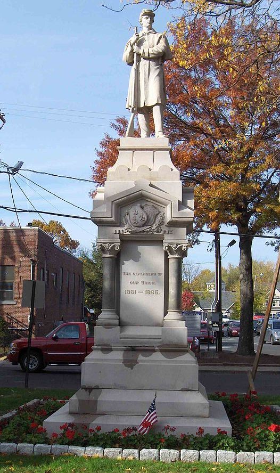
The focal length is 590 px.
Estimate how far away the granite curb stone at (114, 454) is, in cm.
713.3
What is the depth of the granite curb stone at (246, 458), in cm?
706.2
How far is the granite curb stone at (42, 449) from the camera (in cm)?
731.2
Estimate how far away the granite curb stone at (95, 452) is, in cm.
717.6
